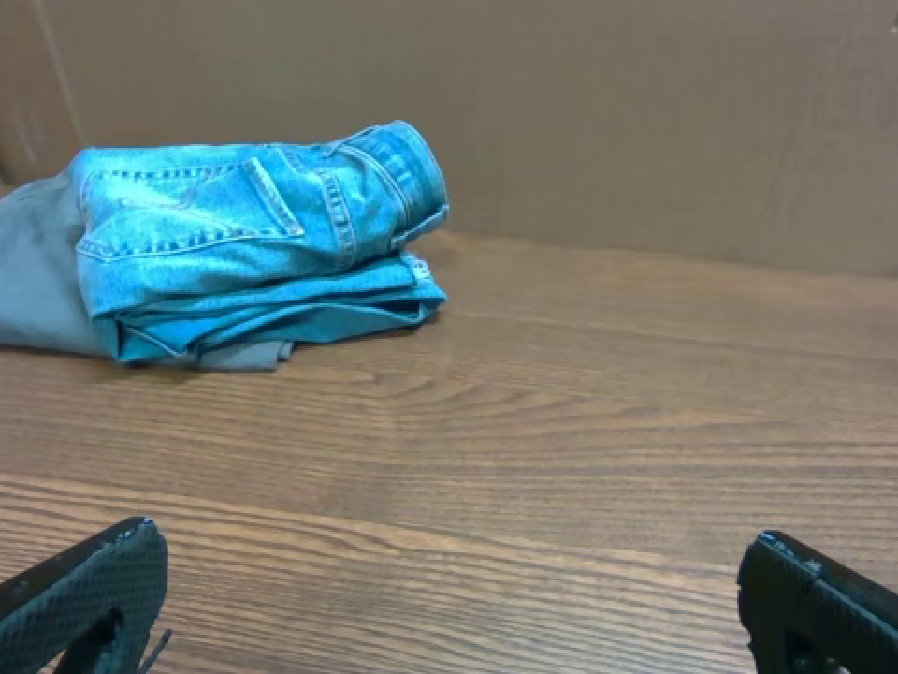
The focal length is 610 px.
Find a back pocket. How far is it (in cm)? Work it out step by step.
Position in the image: (167, 212)
Opposite edges: (87, 216), (283, 200)
Size in the image = √((283 - 87)² + (216 - 200)²) = 197 px
Real size ≈ 12.6 cm
Depth = focal length · real size / size in the image = 610 · 12.6 / 197 = 39.0 cm
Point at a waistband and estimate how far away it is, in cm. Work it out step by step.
Position in the image: (391, 141)
Opposite edges: (363, 131), (443, 205)
Size in the image = √((443 - 363)² + (205 - 131)²) = 109 px
Real size ≈ 8.0 cm
Depth = focal length · real size / size in the image = 610 · 8.0 / 109 = 44.8 cm
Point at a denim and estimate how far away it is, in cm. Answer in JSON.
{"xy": [191, 253], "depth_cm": 37.4}
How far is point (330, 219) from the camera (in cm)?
40.2
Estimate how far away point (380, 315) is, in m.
0.435
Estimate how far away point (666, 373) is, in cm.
43.0
